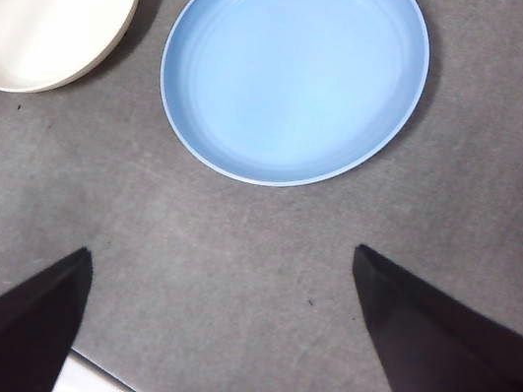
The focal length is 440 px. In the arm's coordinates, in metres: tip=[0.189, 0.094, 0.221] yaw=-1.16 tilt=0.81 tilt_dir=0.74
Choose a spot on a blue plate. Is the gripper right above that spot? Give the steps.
Blue plate: pixel (294, 64)
Where the gripper would land: (314, 306)
Offset right in the image ~ -0.002 m
Offset up in the image ~ 0.184 m
Image right, in the arm's axes = (cos(yaw), sin(yaw)) = (cos(-1.16), sin(-1.16)) = (0.399, -0.917)
Image up, in the arm's axes = (-sin(yaw), cos(yaw)) = (0.917, 0.399)
Move = offset right * image right + offset up * image up = -0.002 * (0.399, -0.917) + 0.184 * (0.917, 0.399) = (0.168, 0.075) m
Goal = tip + move = (0.189, 0.094) + (0.168, 0.075) = (0.357, 0.169) m
Length of the move = sqrt(0.168**2 + 0.075**2) = 0.184 m
Lined up (within 0.02 m)? 0.184 >= 0.02, so no
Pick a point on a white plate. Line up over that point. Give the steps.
White plate: pixel (48, 3)
Where the gripper would land: (314, 306)
Offset right in the image ~ -0.239 m
Offset up in the image ~ 0.285 m
Image right, in the arm's axes = (cos(yaw), sin(yaw)) = (cos(-1.16), sin(-1.16)) = (0.399, -0.917)
Image up, in the arm's axes = (-sin(yaw), cos(yaw)) = (0.917, 0.399)
Move = offset right * image right + offset up * image up = -0.239 * (0.399, -0.917) + 0.285 * (0.917, 0.399) = (0.166, 0.333) m
Goal = tip + move = (0.189, 0.094) + (0.166, 0.333) = (0.355, 0.427) m
Length of the move = sqrt(0.166**2 + 0.333**2) = 0.372 m
Lined up already (within 0.02 m)? 0.372 >= 0.02, so no
